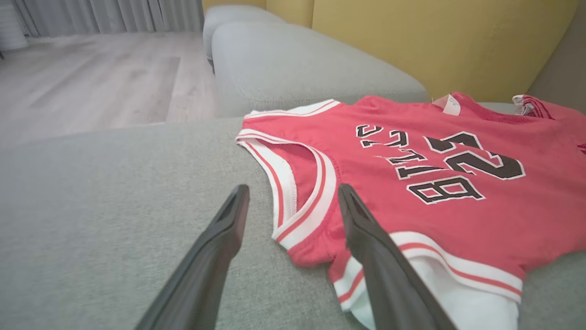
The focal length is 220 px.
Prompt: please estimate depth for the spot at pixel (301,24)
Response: 1.458 meters

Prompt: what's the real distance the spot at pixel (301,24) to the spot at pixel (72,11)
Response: 2.862 meters

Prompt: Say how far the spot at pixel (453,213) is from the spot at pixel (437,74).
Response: 0.635 meters

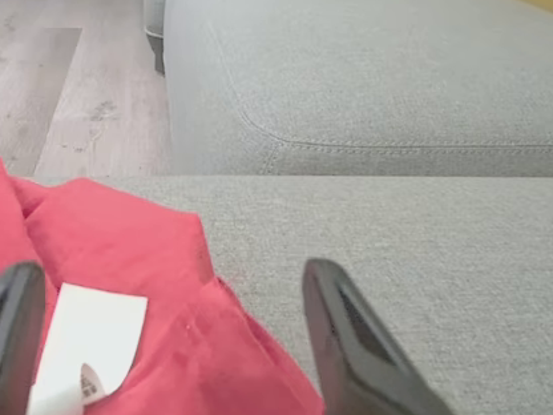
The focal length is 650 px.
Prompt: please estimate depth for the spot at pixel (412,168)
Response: 0.575 meters

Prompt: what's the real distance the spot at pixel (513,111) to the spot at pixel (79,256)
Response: 0.516 meters

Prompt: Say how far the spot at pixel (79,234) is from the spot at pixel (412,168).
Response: 0.421 meters

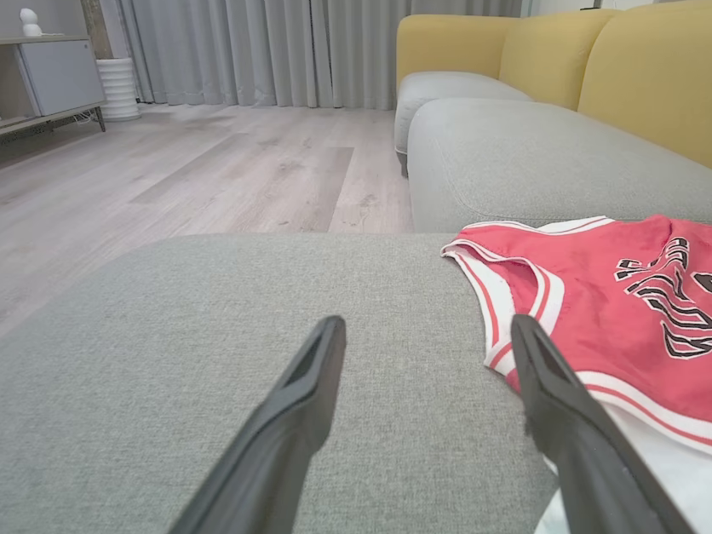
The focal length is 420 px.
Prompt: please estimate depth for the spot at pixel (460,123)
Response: 1.023 meters

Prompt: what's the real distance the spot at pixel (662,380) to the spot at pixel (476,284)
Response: 0.138 meters

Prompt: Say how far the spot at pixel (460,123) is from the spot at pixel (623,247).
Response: 0.762 meters

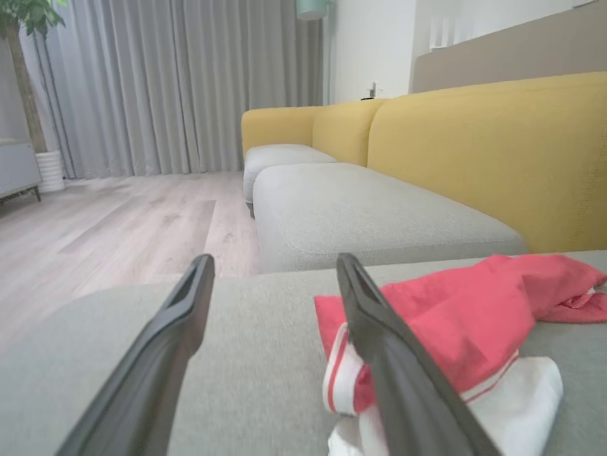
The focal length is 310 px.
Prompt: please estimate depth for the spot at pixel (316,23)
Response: 3.370 meters

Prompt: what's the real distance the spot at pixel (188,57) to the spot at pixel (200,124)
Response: 0.674 meters

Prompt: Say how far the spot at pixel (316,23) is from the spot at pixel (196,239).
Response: 2.961 meters

